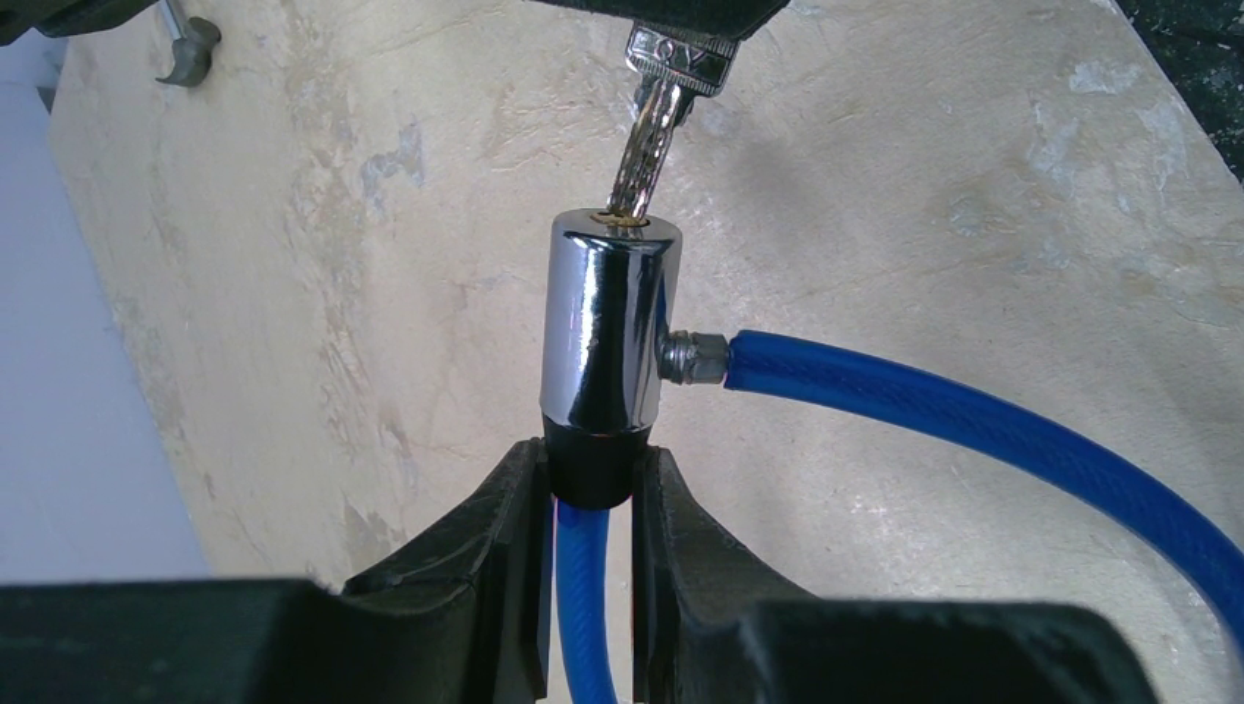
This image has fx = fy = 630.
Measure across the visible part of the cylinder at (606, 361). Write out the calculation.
Actual span: about 2.2 cm
Opposite edges: (544, 353), (657, 368)
Span in pixels = sqrt((657 - 544)^2 + (368 - 353)^2) = 114 px
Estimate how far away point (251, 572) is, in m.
0.507
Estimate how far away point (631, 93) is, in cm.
23.9
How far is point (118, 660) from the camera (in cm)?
3.0
